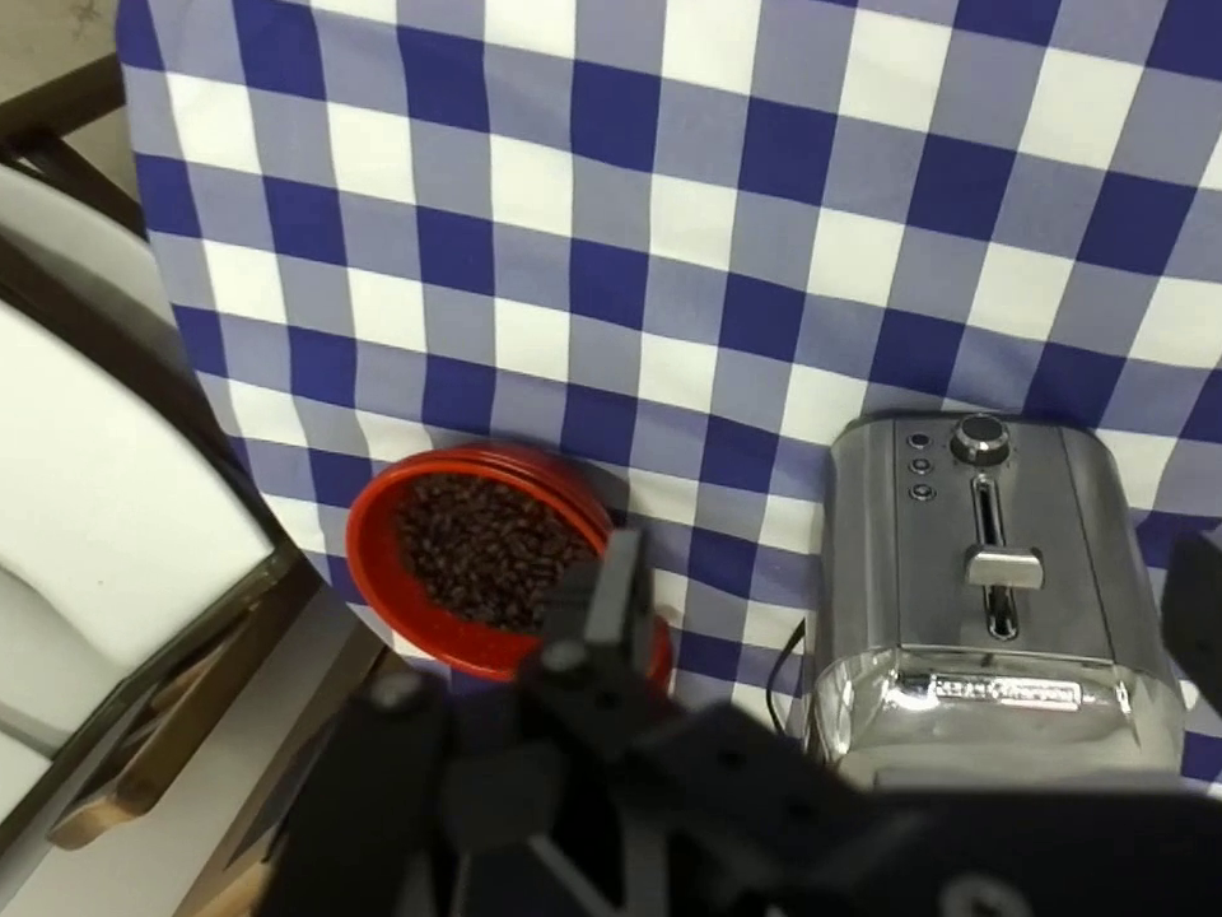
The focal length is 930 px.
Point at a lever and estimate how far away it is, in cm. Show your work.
Position in the image: (1006, 569)
Opposite edges: (966, 565), (1043, 570)
Span in pixels = sqrt((1043 - 966)^2 + (570 - 565)^2) = 77 px
Physical span ≈ 2.9 cm
Depth = focal length * physical span / span in pixels = 930 * 2.9 / 77 = 35.0 cm
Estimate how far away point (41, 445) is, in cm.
86.2
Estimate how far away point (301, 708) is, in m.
1.30
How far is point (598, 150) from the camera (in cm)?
44.3
